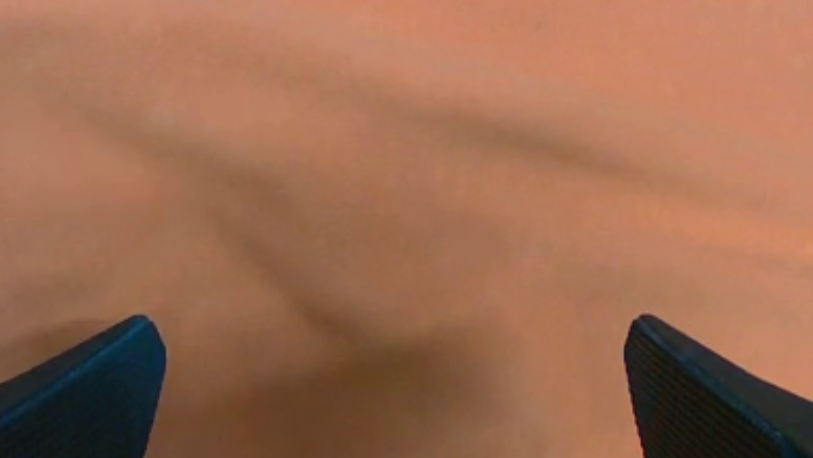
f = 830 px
Along the camera's viewing axis, the cloth at (391, 55) is 6.9 in out.
